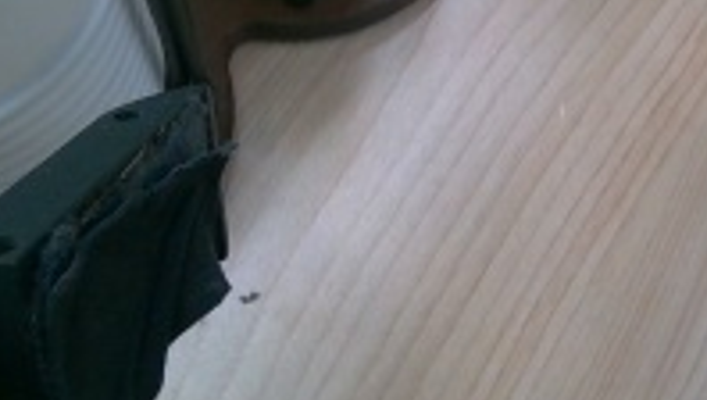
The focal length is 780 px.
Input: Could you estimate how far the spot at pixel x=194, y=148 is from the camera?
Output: roughly 91 mm
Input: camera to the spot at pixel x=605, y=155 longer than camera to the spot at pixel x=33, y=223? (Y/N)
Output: Y
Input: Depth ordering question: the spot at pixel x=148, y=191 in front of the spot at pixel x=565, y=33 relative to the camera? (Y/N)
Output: Y
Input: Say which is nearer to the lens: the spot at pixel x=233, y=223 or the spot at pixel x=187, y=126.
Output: the spot at pixel x=187, y=126
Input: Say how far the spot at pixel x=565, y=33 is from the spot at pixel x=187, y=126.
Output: roughly 156 mm
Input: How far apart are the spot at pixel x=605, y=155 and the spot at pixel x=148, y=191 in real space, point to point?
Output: roughly 153 mm
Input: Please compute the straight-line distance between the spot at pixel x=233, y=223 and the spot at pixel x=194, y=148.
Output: roughly 107 mm
